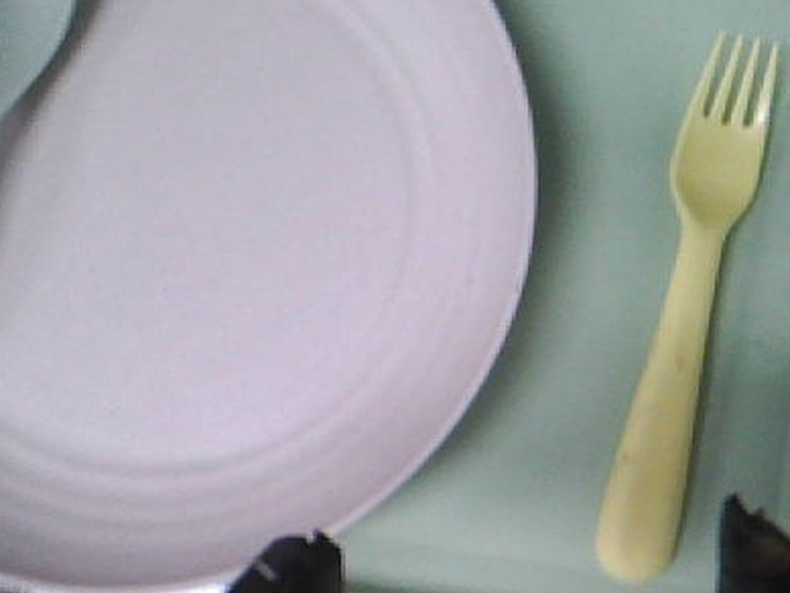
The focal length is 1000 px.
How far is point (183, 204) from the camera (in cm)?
30.5
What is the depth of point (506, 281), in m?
0.273
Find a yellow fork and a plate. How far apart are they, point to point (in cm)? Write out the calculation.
Yellow fork: at (717, 161), depth ≈ 29.4 cm
Plate: at (252, 220), depth ≈ 30.4 cm
Gap in the image plane ≈ 14.0 cm
Depth gap = 30.4 - 29.4 = 1.0 cm
Straight-line distance = sqrt(gap in the image plane^2 + depth gap^2) = sqrt(14.0^2 + 1.0^2) = 14.0 cm
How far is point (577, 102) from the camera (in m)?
0.304
